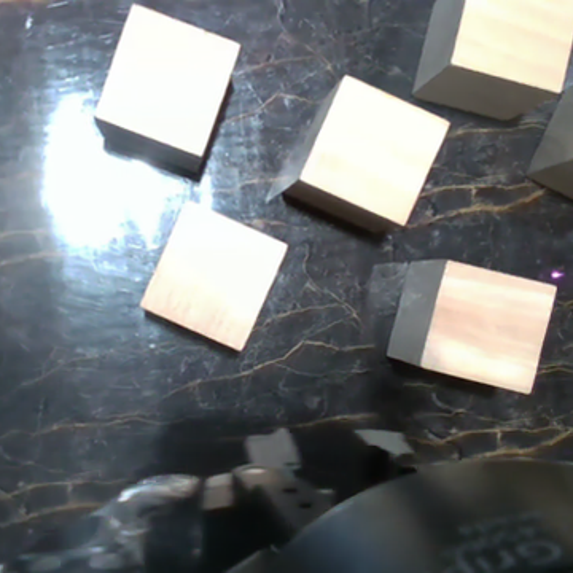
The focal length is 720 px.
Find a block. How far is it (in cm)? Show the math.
Location: (476, 311)
Endpoints: (458, 375), (485, 269)
Apparent size = sqrt((485 - 458)**2 + (375 - 269)**2) = 109 px
True size ~ 5.7 cm
Depth = focal length * true size / apparent size = 720 * 5.7 / 109 = 37.7 cm
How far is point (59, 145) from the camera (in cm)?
41.7
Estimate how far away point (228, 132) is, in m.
0.42
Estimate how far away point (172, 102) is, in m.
0.36
